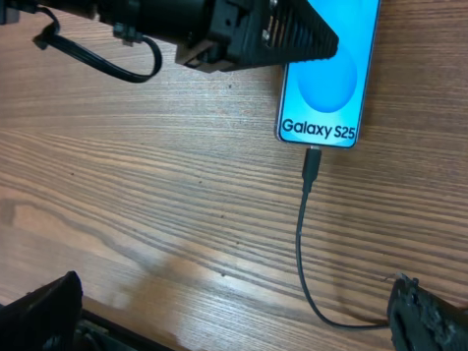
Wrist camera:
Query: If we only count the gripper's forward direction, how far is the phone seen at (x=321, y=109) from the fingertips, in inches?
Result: 7
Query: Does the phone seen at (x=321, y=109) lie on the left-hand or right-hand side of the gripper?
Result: right
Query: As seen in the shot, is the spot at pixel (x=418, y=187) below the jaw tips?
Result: no
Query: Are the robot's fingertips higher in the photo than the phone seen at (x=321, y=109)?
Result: no
